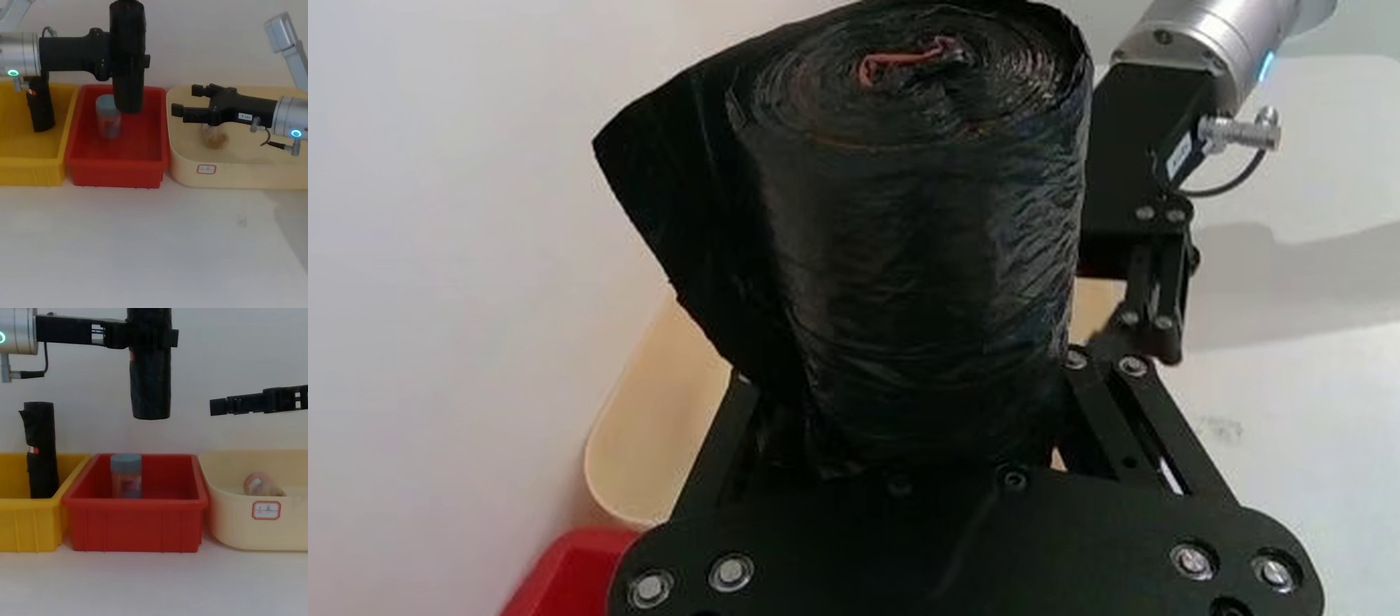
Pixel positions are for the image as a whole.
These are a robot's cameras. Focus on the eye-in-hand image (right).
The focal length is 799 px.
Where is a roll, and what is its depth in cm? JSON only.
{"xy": [915, 230], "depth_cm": 9.1}
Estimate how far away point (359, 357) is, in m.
0.28
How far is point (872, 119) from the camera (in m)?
0.09
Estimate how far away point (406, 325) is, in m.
0.30
